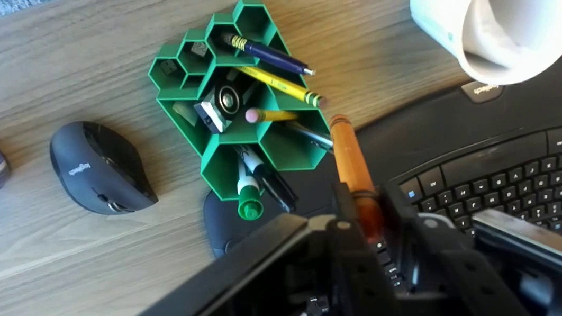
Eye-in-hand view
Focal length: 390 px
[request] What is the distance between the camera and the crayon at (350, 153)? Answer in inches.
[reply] From the lens, the crayon at (350, 153) is about 7.6 in away.
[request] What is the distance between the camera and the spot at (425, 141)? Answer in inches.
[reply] From the lens, the spot at (425, 141) is about 14.8 in away.
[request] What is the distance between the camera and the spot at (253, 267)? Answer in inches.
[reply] From the lens, the spot at (253, 267) is about 4.1 in away.
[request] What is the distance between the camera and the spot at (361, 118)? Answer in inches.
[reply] From the lens, the spot at (361, 118) is about 15.0 in away.
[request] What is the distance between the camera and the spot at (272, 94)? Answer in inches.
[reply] From the lens, the spot at (272, 94) is about 11.8 in away.
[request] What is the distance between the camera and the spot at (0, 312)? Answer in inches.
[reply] From the lens, the spot at (0, 312) is about 17.6 in away.
